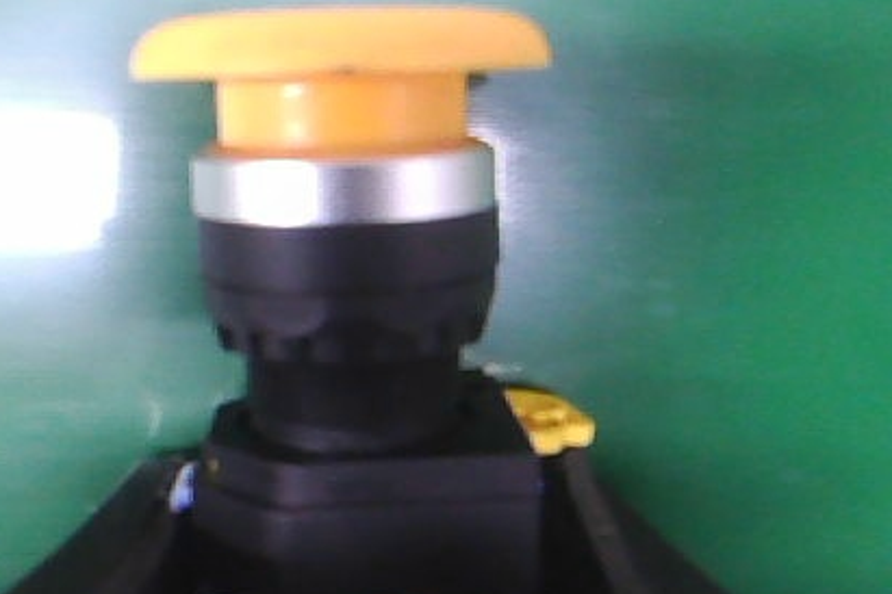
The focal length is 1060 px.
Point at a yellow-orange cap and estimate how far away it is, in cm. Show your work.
Pixel: (339, 42)
Edge pixels: (339, 9), (339, 152)
Apparent size = 152 − 9 = 143 px
Physical size ≈ 1.2 cm
Depth = focal length × physical size / apparent size = 1060 × 1.2 / 143 = 8.9 cm
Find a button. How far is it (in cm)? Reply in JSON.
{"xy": [339, 215], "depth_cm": 9.3}
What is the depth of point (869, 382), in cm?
13.2
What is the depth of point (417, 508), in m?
0.099
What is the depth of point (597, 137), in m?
0.125
